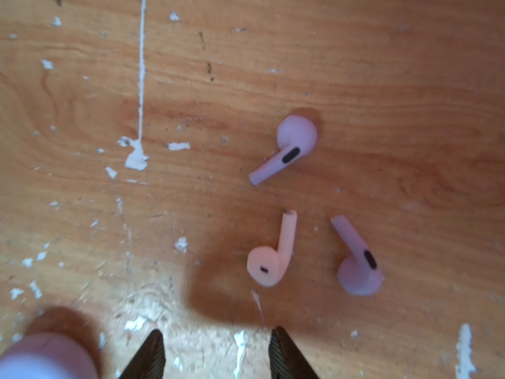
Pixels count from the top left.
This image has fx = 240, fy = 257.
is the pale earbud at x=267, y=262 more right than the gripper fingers Yes
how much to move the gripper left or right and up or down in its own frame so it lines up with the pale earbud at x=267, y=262 Move 2.2 cm to the right and 2.2 cm up.
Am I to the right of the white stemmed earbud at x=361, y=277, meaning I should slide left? No
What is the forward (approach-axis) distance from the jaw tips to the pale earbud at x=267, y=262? It's 1.7 cm.
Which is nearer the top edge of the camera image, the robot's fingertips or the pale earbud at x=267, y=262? The pale earbud at x=267, y=262 is closer to the top edge than the robot's fingertips.
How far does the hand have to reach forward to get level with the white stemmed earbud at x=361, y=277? Close to 1.3 cm.
